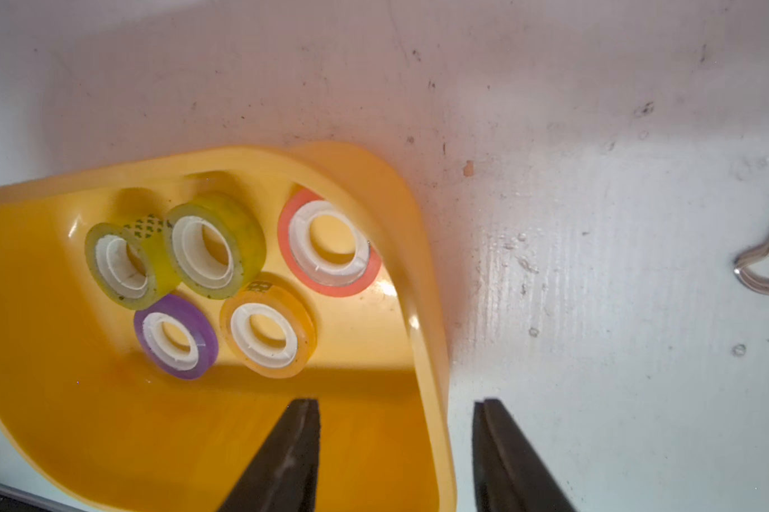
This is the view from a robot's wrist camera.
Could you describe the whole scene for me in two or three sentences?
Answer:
A yellow-orange plastic bin sits on a worn, whitish surface, with five small rolls of tape inside it in yellow-green, purple, orange and red. Two dark gripper fingers reach in from the bottom of the view. A bit of a curved, shiny object shows at the right edge.
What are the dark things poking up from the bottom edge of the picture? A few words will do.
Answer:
The gripper's two fingers
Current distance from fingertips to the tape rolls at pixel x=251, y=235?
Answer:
around 12.1 centimetres
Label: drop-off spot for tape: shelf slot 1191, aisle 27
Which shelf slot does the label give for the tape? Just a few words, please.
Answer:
Shelf slot 1191
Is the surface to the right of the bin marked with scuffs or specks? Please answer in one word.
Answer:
Yes
